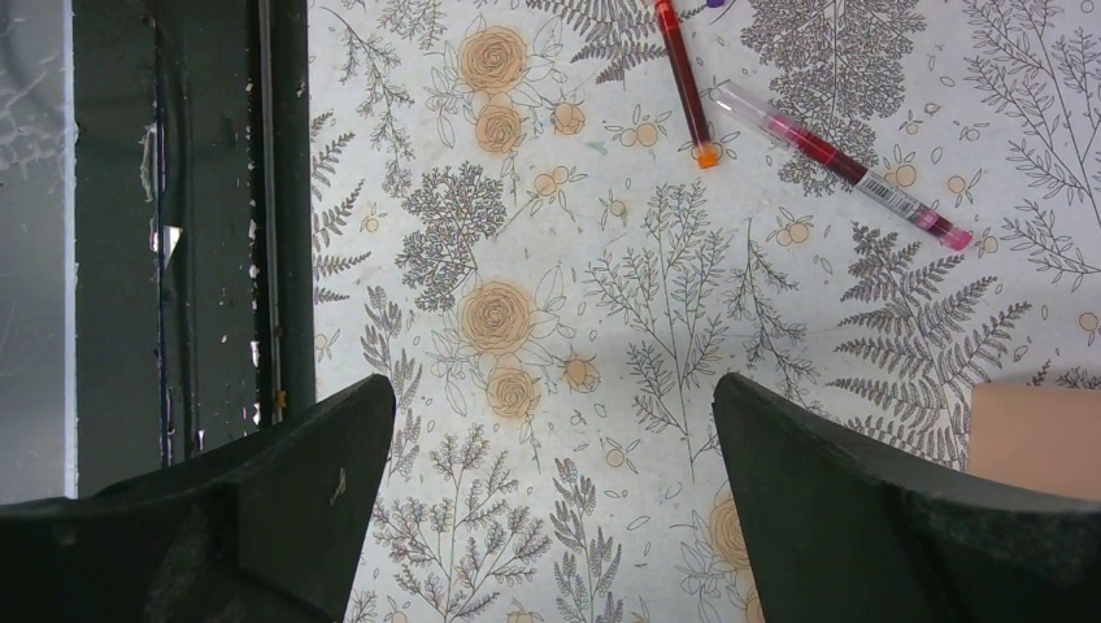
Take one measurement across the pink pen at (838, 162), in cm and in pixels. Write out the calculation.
True size ≈ 14.7 cm
Opposite edges: (715, 88), (969, 242)
Size in the image = √((969 - 715)² + (242 - 88)²) = 297 px
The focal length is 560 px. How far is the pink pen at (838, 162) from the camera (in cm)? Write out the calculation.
Depth = focal length × true size / size in the image = 560 × 14.7 / 297 = 27.7 cm
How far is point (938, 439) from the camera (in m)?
0.272
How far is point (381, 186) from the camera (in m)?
0.323
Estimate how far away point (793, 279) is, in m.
0.287
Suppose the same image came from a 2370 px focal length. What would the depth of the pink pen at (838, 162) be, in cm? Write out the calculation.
Depth = focal length × true size / size in the image = 2370 × 14.7 / 297 = 117.3 cm
